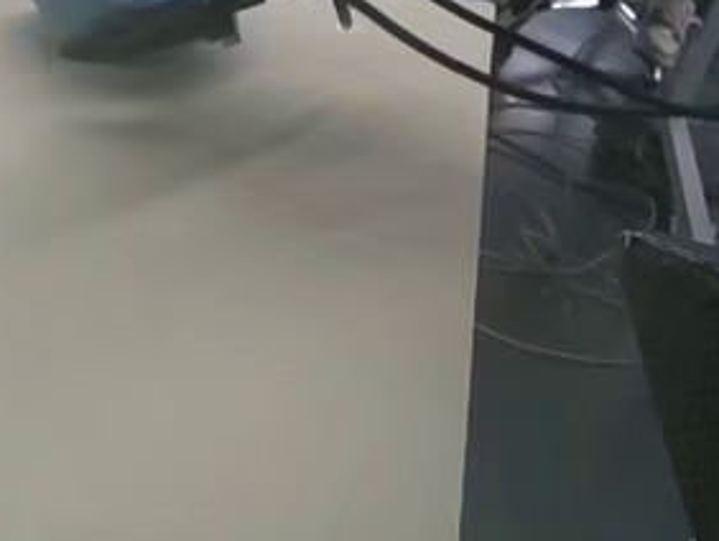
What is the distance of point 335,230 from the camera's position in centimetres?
43.5

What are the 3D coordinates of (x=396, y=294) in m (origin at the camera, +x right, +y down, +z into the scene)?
(0.014, 0.009, 0.411)

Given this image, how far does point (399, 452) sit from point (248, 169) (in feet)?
0.545

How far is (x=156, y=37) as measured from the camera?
0.486 meters

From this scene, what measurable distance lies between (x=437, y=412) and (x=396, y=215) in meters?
0.114

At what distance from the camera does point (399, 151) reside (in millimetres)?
494

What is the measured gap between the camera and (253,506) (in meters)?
0.315

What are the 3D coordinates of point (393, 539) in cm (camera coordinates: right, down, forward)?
(1.0, 8.2, 31.8)

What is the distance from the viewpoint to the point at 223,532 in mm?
305

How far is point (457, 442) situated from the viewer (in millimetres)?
356

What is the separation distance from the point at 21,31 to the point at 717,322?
493 mm

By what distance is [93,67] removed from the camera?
499 millimetres

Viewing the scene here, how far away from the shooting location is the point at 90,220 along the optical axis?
406 mm

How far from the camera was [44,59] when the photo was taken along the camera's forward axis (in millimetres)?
498

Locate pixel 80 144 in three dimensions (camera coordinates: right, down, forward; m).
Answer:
(-0.127, -0.057, 0.445)
